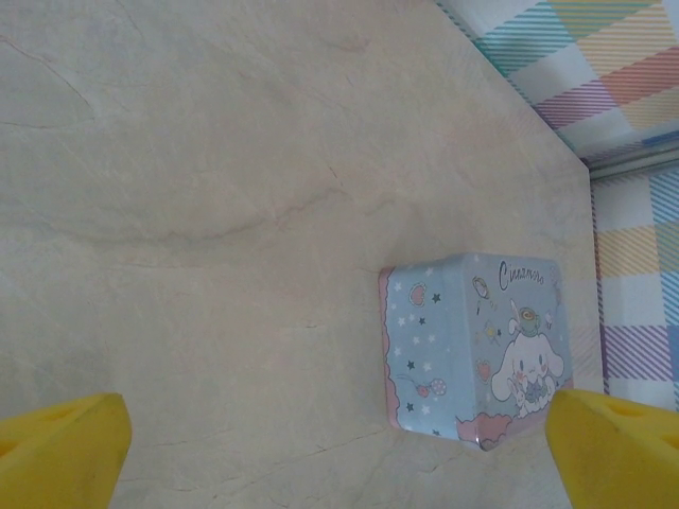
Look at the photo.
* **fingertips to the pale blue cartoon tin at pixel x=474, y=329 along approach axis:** 15.5 cm
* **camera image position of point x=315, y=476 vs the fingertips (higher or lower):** lower
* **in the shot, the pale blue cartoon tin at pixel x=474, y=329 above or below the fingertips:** above
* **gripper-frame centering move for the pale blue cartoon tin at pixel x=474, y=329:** right by 9.2 cm, then down by 9.0 cm
